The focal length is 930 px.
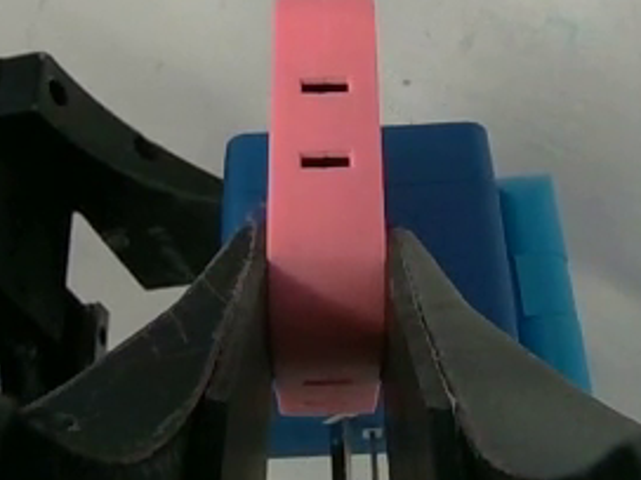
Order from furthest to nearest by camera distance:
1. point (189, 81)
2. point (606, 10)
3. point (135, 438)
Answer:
point (189, 81) > point (606, 10) > point (135, 438)

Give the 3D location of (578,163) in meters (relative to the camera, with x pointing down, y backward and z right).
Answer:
(-0.027, -0.319, 0.089)

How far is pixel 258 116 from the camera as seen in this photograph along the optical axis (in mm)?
401

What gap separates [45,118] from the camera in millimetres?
228

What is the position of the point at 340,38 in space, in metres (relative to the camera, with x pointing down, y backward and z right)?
(-0.030, -0.136, 0.003)

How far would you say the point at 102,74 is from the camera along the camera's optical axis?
17.93 inches

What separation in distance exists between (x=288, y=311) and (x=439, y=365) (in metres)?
0.040

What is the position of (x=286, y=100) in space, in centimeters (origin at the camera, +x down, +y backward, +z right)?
(-2.0, -13.3, -0.5)

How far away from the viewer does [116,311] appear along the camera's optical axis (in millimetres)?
460

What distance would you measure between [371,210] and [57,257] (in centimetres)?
14.4

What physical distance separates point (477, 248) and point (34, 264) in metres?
0.120

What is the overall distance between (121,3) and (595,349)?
0.899ft

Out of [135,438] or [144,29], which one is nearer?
[135,438]

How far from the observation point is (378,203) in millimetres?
128

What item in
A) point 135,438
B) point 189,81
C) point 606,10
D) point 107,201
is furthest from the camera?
point 189,81

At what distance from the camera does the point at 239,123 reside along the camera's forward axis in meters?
0.406

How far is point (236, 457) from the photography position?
0.103m

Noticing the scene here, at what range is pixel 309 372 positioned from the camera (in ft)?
0.447

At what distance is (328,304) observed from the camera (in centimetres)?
12.9

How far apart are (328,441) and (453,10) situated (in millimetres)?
204

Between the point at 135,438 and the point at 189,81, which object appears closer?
the point at 135,438
